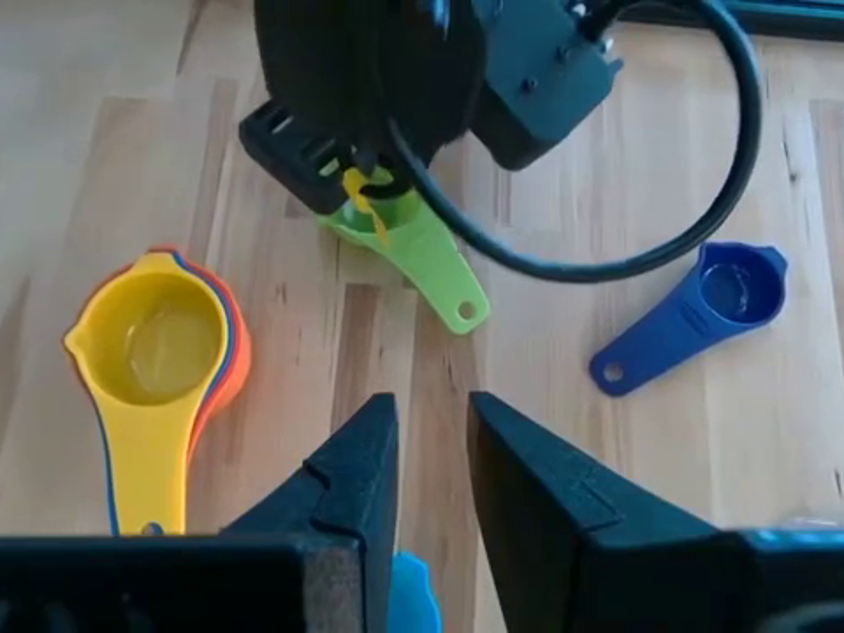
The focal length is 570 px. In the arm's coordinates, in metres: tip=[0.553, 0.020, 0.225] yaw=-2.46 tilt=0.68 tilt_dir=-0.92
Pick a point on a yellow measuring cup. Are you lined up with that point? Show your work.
Yellow measuring cup: at (155, 341)
Going straight down, the gripper lands at: (392, 478)
Error right in the picture ≈ -0.126 m
Error up in the picture ≈ 0.066 m
Picture right, in the arm's axes = (cos(yaw), sin(yaw)) = (cos(-2.46), sin(-2.46)) = (-0.777, -0.630)
Picture up, in the arm's axes = (-sin(yaw), cos(yaw)) = (0.630, -0.777)
Move = error right * picture right + error up * picture up = -0.126 * (-0.777, -0.630) + 0.066 * (0.630, -0.777) = (0.139, 0.028) m
Target = tip + move = (0.553, 0.020) + (0.139, 0.028) = (0.692, 0.048) m
Length of the move = sqrt(0.139^2 + 0.028^2) = 0.142 m
Lined up (within 0.02 m)? 0.142 >= 0.02, so no
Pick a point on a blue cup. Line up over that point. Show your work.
Blue cup: at (727, 299)
Going straight down, the gripper lands at: (392, 478)
Error right in the picture ≈ 0.207 m
Error up in the picture ≈ 0.106 m
Picture right, in the arm's axes = (cos(yaw), sin(yaw)) = (cos(-2.46), sin(-2.46)) = (-0.777, -0.630)
Picture up, in the arm's axes = (-sin(yaw), cos(yaw)) = (0.630, -0.777)
Move = error right * picture right + error up * picture up = 0.207 * (-0.777, -0.630) + 0.106 * (0.630, -0.777) = (-0.094, -0.213) m
Target = tip + move = (0.553, 0.020) + (-0.094, -0.213) = (0.459, -0.193) m
Length of the move = sqrt((-0.094)^2 + (-0.213)^2) = 0.233 m
Already lined up (within 0.02 m)? 0.233 >= 0.02, so no
